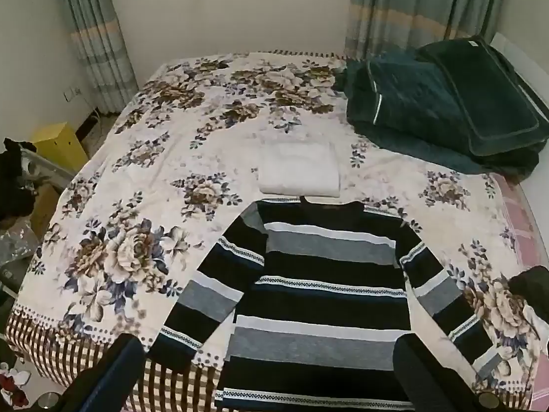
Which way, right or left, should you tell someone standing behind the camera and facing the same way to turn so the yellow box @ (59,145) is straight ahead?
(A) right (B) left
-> B
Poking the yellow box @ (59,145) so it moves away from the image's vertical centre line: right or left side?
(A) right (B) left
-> A
